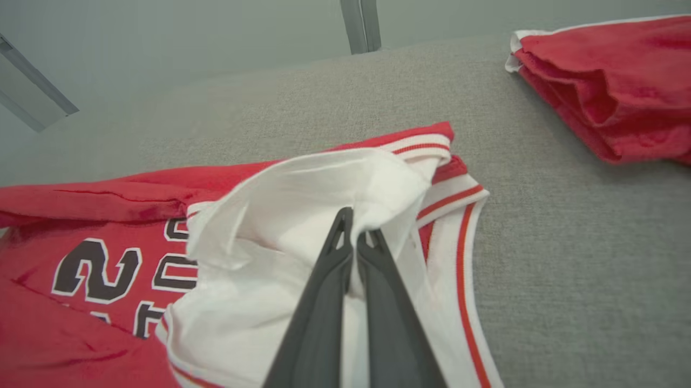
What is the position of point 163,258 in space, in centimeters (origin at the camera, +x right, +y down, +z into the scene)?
(-11.7, 4.3, 17.0)

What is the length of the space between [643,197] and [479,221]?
87 mm

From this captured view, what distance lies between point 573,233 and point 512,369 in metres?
0.074

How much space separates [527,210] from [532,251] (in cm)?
2.4

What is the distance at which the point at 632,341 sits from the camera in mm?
101

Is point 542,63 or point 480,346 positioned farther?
point 542,63

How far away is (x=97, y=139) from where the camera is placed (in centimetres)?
33.5

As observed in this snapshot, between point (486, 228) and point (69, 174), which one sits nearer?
point (486, 228)

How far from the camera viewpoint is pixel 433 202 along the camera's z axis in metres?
0.142

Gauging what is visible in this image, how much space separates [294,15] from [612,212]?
0.618 m

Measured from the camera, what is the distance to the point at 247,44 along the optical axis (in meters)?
0.600

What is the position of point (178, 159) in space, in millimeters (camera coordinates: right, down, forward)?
(-158, -32, 250)

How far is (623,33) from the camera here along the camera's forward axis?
0.168 m

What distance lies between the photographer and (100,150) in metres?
0.310

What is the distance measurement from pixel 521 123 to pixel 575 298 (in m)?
0.119

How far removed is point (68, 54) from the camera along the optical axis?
2.067 feet

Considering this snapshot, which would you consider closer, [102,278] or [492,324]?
[492,324]

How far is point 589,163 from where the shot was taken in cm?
15.2

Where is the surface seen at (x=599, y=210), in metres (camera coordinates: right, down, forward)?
(0.133, 0.010, 0.134)

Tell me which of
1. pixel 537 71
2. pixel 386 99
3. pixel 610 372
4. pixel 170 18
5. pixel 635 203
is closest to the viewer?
pixel 610 372

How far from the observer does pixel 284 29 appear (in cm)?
57.3

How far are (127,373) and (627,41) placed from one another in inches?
13.14

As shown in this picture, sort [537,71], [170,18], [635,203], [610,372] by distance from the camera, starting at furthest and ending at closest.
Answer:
[170,18], [537,71], [635,203], [610,372]
